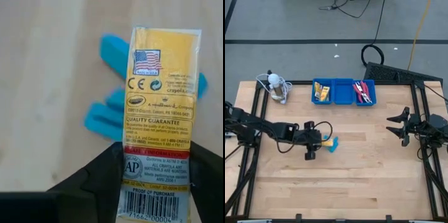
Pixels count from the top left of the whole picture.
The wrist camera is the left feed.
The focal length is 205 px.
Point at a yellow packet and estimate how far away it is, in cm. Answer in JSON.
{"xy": [161, 104], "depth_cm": 9.5}
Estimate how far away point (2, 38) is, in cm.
19.9
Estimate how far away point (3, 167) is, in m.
0.162
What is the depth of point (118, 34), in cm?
18.7
